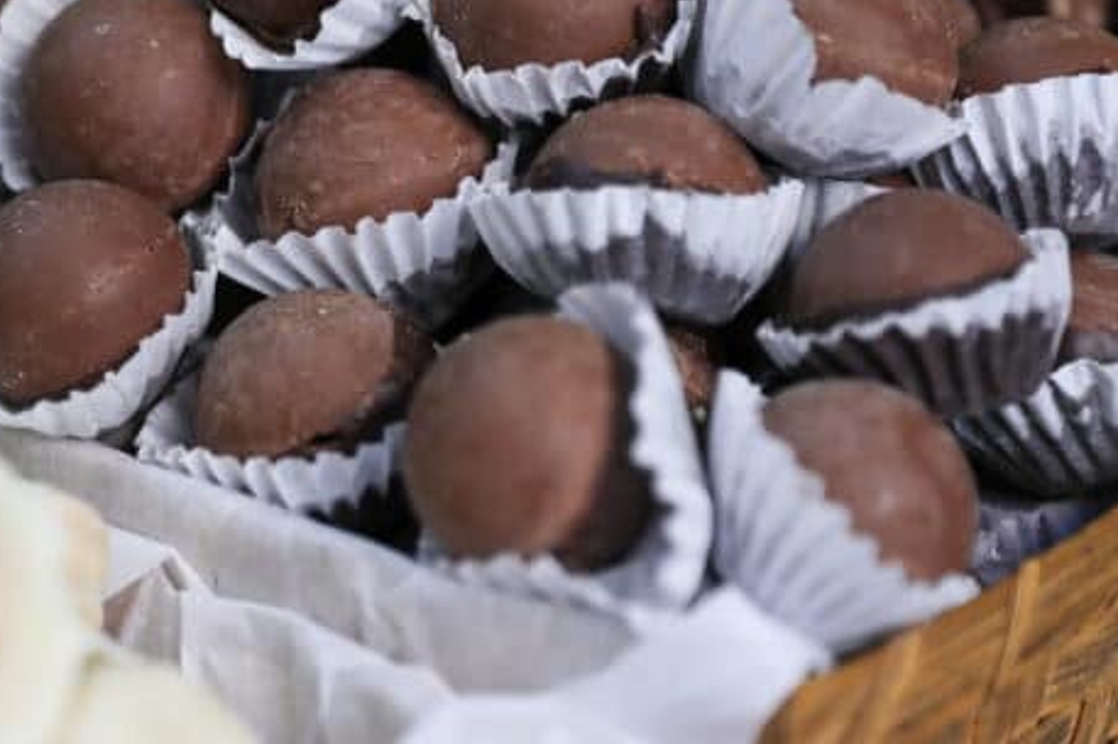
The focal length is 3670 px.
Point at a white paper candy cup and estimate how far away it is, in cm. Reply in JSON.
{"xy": [654, 456], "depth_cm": 39.7}
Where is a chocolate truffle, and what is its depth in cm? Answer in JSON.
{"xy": [527, 446], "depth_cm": 39.6}
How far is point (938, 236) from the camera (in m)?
0.417
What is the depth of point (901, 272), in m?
0.415
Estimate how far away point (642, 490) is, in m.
0.400
